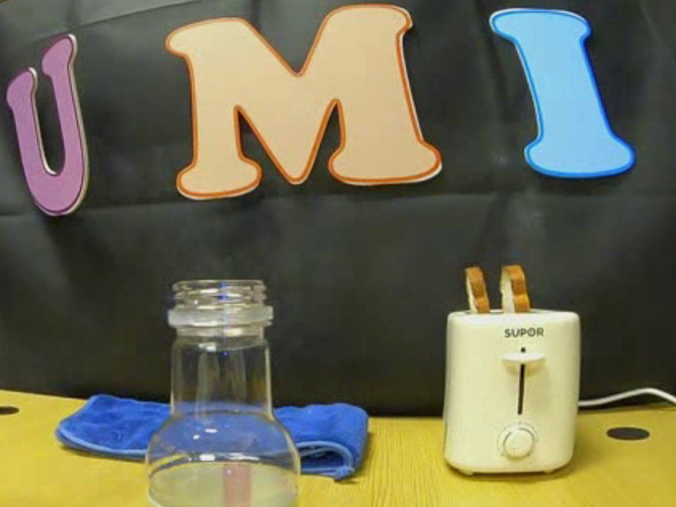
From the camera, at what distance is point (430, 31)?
27.83 inches

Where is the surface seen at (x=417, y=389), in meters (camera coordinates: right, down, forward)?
(0.116, 0.206, 0.674)

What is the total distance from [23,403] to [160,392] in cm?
23.8

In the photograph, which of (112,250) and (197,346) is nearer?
(197,346)

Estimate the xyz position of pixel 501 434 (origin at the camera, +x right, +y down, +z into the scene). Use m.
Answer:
(0.156, 0.176, 0.419)

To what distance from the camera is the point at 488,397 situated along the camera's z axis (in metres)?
0.431

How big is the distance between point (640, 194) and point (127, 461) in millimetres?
766

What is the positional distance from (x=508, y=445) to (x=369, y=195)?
0.410 meters

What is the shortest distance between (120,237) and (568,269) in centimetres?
65.5

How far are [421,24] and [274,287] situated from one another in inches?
20.01

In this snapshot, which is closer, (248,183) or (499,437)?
(499,437)

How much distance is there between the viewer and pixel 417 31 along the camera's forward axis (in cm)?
71.0

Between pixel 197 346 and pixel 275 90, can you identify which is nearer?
pixel 197 346

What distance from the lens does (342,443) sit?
0.459 metres

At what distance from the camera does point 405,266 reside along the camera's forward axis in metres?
0.679

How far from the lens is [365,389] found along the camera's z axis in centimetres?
68.0

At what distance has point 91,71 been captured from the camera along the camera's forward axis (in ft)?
2.475

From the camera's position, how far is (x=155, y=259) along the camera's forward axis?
720 mm

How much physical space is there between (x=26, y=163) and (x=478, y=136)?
73.5cm

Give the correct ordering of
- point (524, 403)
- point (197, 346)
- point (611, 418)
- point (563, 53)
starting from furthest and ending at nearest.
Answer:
1. point (563, 53)
2. point (611, 418)
3. point (524, 403)
4. point (197, 346)

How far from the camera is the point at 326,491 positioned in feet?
1.323

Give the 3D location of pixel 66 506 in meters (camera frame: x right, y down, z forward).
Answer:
(-0.210, 0.232, 0.319)

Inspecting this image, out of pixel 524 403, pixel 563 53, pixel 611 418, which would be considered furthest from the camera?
pixel 563 53
